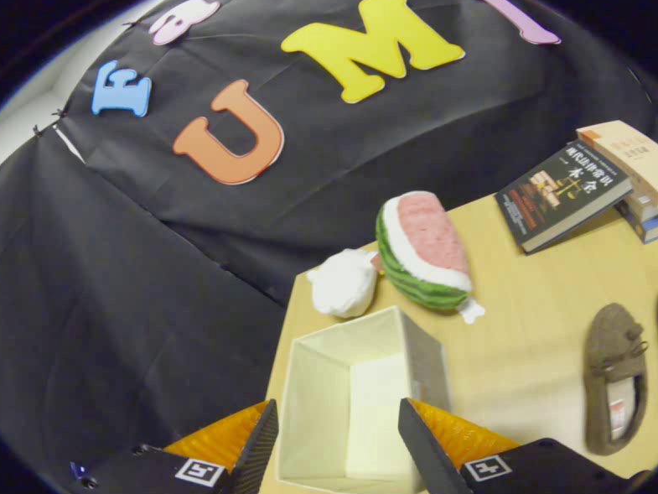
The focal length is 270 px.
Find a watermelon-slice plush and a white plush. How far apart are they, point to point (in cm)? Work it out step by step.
Watermelon-slice plush: at (425, 253), depth ≈ 43.0 cm
White plush: at (344, 283), depth ≈ 56.1 cm
Gap across the image ≈ 14.5 cm
Depth gap = 56.1 − 43.0 = 13.1 cm
Total distance = √(gap across the image² + depth gap²) = √(14.5² + 13.1²) = 19.5 cm
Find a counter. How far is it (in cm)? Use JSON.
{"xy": [538, 345], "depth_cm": 32.0}
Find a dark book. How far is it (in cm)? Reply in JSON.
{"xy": [559, 195], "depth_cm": 34.4}
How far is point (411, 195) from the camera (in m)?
0.558
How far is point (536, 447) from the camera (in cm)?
6.2
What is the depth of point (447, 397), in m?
0.352
